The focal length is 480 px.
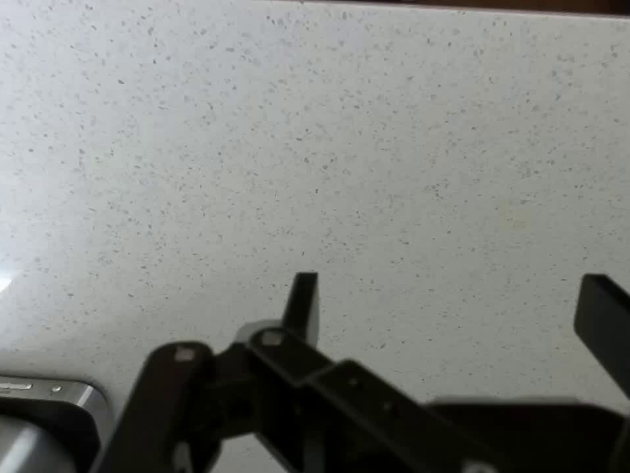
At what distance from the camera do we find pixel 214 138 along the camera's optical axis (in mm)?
390

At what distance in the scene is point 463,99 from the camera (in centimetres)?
35.4

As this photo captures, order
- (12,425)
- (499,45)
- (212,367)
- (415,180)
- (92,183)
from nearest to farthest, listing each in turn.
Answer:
(212,367) → (499,45) → (415,180) → (92,183) → (12,425)

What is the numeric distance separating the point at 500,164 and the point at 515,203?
0.039 metres

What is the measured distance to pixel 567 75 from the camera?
338 millimetres

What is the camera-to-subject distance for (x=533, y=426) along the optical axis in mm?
87

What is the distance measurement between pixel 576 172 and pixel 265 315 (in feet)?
1.009

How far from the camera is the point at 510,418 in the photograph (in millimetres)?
89

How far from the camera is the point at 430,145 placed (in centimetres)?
37.5

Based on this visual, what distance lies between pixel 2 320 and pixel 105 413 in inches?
5.57

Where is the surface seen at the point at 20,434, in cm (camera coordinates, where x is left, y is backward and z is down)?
(28.9, -50.1, 19.6)

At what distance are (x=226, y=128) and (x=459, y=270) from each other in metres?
0.236

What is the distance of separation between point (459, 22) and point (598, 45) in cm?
10.1

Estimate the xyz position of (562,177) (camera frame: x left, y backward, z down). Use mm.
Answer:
(-201, -376, -48)

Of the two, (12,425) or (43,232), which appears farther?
(12,425)

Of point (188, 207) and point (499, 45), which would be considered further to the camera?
point (188, 207)

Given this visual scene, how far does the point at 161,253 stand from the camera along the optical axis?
0.450m

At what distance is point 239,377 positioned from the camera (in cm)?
11.2

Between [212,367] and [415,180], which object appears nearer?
[212,367]

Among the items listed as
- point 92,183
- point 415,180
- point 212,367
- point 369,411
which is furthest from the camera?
point 92,183

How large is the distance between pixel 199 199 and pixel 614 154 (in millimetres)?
341

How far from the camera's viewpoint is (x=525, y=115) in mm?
355

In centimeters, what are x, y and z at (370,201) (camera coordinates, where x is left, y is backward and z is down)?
(-4.7, -40.4, -3.0)
